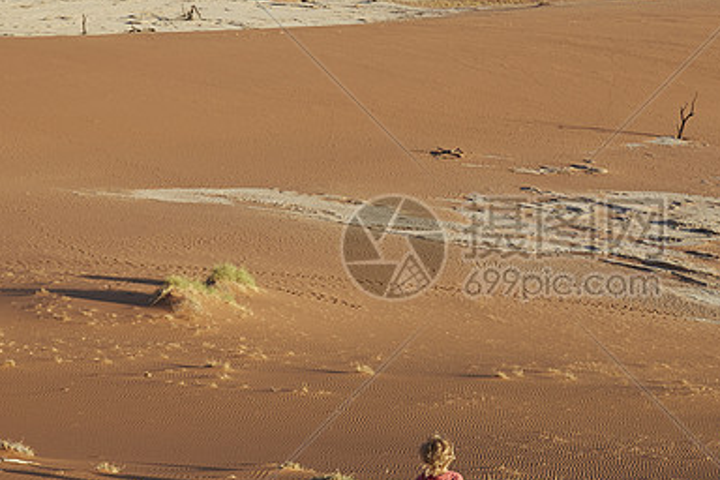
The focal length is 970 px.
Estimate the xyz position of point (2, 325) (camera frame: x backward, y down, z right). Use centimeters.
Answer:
(-1475, 122, -500)

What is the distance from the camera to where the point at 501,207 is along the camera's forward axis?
21540mm

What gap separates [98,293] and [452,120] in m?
15.2

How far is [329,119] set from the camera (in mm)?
29095

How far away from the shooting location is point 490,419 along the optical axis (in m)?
11.4

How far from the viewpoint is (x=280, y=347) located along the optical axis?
1458cm

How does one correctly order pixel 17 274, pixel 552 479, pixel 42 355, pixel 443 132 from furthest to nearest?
pixel 443 132 → pixel 17 274 → pixel 42 355 → pixel 552 479

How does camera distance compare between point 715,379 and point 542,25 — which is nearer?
point 715,379

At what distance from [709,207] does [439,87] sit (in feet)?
41.5

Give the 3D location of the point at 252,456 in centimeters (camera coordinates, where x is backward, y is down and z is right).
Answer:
(-1017, 221, -107)

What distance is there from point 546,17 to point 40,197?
1010 inches

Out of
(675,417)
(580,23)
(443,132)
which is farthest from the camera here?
(580,23)

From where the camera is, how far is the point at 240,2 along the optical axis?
156 ft

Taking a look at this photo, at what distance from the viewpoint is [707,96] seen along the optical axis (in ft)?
97.8

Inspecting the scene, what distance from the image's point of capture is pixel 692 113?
28.1 m

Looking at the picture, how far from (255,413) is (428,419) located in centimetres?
201

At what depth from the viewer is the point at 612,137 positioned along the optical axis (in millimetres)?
26939

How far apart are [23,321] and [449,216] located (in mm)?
9182

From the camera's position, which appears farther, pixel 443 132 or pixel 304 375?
pixel 443 132

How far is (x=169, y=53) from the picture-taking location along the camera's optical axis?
118 feet

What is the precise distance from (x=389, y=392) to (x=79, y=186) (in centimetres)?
1377

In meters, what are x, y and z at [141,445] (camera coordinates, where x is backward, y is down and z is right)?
(-10.55, 2.14, -2.23)

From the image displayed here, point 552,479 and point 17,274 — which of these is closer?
point 552,479
